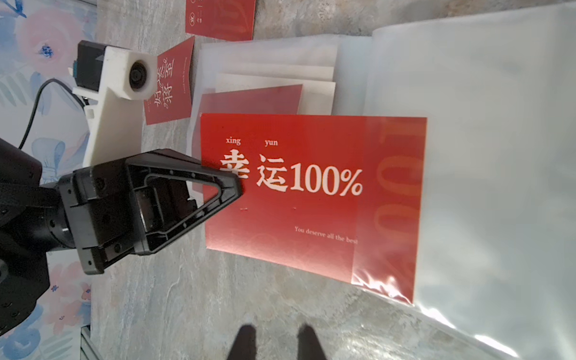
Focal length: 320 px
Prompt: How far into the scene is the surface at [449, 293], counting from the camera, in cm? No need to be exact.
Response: Approx. 17cm

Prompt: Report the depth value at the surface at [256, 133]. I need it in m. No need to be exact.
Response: Approx. 0.21m

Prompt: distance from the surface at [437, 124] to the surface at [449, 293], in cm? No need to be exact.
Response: Approx. 8cm

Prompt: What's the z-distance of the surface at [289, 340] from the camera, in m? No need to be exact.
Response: Approx. 0.27m

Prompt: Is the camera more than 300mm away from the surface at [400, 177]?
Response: No

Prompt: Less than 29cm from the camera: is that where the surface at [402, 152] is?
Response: Yes

